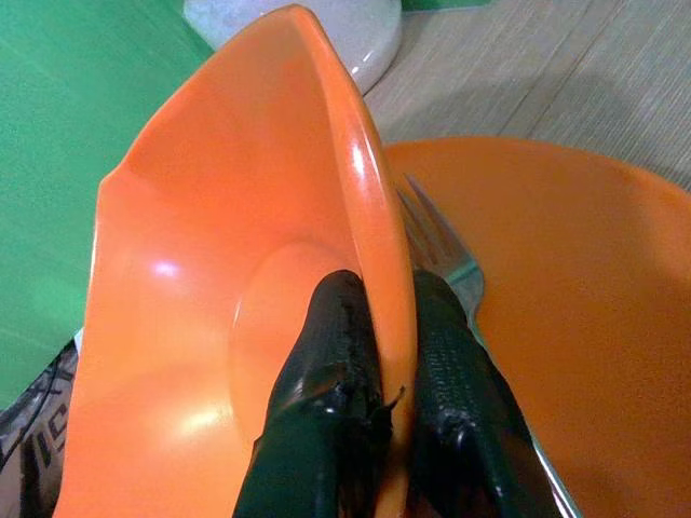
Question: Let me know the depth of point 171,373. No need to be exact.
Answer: Somewhere near 19 cm.

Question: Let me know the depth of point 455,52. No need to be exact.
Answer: Somewhere near 23 cm.

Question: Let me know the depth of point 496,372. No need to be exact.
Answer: Somewhere near 6 cm.

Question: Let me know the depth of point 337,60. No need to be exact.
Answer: Somewhere near 8 cm.

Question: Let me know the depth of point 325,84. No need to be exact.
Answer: Somewhere near 7 cm.

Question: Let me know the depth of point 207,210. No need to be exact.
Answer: Somewhere near 18 cm.

